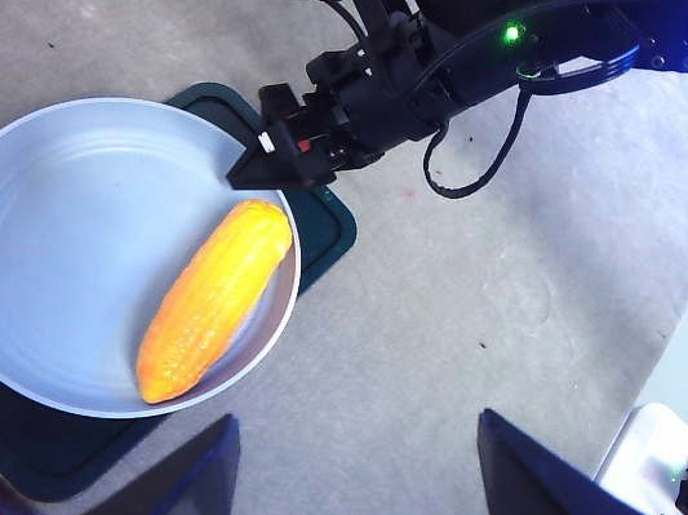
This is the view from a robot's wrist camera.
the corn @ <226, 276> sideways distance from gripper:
Left 8 centimetres
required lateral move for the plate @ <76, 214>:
Left
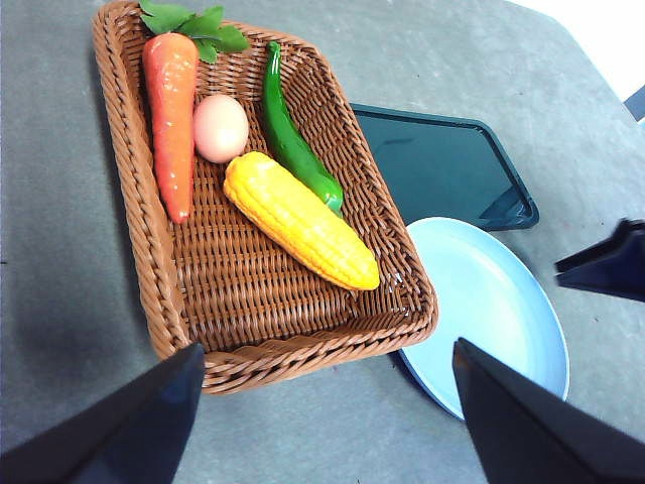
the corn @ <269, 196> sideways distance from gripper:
Left 4 centimetres
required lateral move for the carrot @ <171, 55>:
Left
